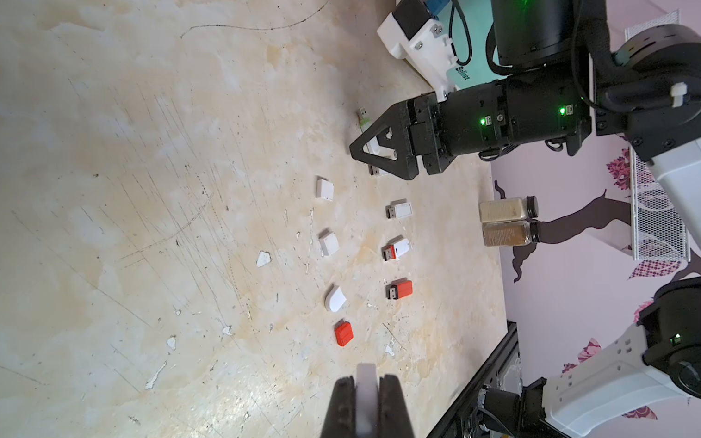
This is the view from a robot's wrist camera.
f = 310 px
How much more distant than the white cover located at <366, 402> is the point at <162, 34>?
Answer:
127 mm
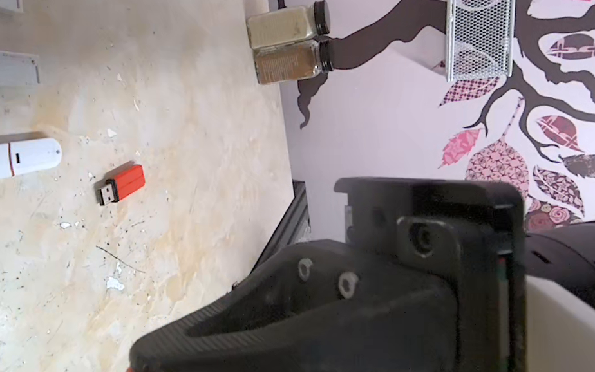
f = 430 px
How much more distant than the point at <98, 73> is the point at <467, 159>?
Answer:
516 mm
